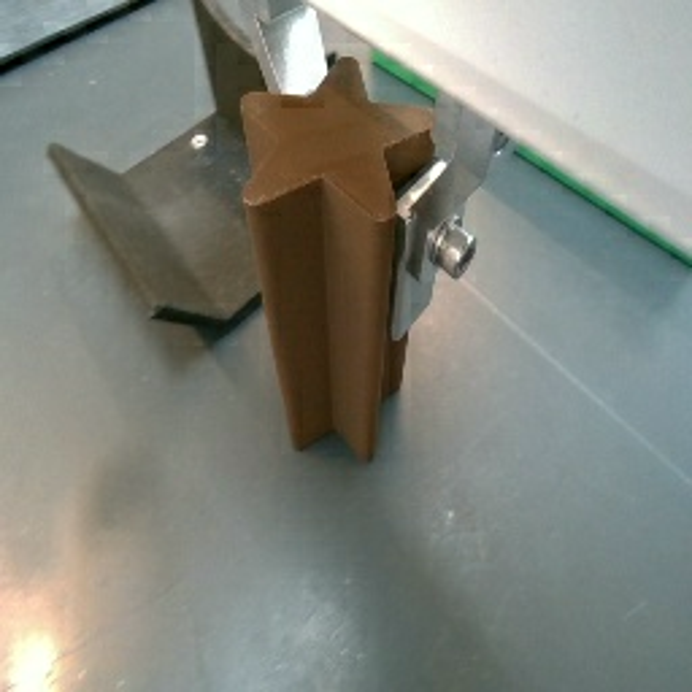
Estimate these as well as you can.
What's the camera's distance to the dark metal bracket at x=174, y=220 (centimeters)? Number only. 23.6
